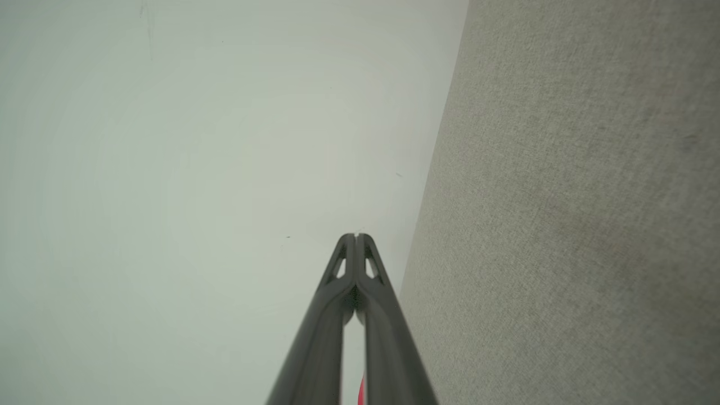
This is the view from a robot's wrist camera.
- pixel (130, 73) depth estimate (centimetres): 40
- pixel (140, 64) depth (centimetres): 40
